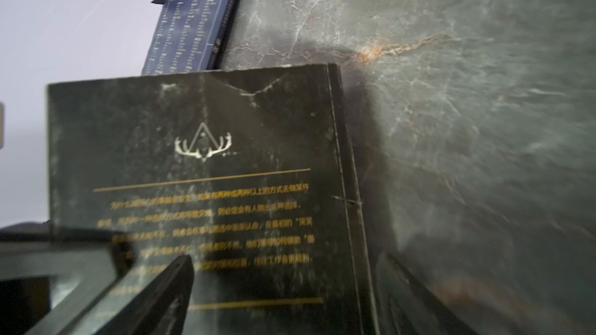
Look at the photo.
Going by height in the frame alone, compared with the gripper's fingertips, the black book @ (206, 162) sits higher.
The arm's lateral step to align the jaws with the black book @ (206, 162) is 3.5 centimetres left.
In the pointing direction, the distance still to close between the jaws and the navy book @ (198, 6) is 22.0 centimetres.
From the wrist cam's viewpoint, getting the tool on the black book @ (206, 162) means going up.
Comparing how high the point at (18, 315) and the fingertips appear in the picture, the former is lower.
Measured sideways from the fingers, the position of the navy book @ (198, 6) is 9.1 centimetres left.
